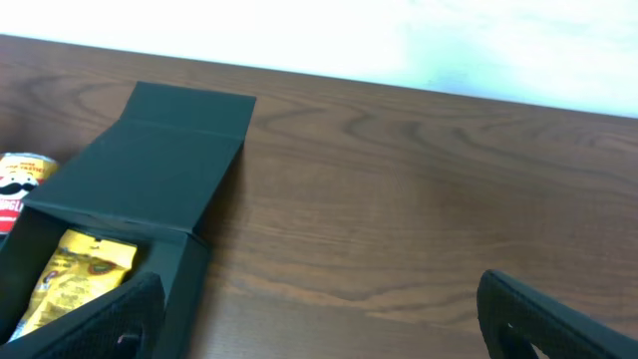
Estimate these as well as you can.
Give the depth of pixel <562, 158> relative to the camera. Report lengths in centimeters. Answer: 47.8 cm
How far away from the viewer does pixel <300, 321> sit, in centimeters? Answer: 38.7 cm
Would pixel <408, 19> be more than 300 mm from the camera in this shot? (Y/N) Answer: Y
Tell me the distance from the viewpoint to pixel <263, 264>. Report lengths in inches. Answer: 16.3 in
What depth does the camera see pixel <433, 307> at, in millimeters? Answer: 394 mm
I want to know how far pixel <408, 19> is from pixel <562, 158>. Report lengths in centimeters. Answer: 30.8 cm
